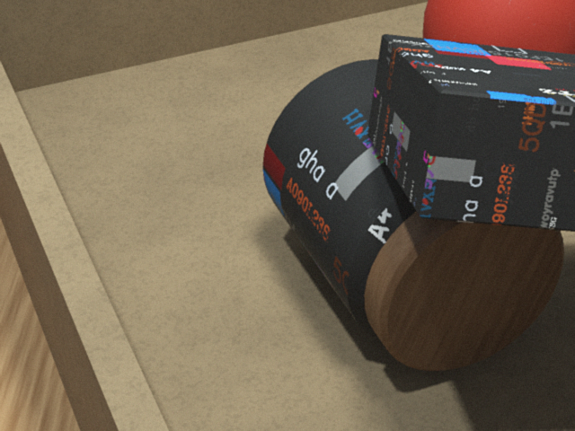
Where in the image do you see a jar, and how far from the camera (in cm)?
(393, 251), 37.6 cm

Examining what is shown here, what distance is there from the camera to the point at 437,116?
0.311 metres

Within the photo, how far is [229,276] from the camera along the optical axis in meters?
0.460

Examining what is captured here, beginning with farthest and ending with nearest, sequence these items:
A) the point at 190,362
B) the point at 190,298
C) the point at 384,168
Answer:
the point at 190,298, the point at 190,362, the point at 384,168

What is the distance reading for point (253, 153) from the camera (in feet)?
1.734

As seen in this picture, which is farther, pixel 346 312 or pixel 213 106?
pixel 213 106

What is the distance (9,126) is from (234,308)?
107mm

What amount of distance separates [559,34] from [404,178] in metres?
0.196

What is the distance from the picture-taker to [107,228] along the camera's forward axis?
48.6 cm

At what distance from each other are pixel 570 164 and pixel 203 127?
0.842ft

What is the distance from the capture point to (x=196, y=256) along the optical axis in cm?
47.0

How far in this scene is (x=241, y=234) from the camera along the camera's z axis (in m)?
0.481

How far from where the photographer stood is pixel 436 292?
0.383m

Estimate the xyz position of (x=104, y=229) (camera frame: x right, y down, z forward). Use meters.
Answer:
(-0.075, 0.006, 0.486)

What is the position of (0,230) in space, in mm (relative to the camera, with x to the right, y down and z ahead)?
(-120, 6, 492)

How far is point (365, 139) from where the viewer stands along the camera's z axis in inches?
15.91

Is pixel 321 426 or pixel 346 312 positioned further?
pixel 346 312

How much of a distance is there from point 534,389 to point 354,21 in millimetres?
277
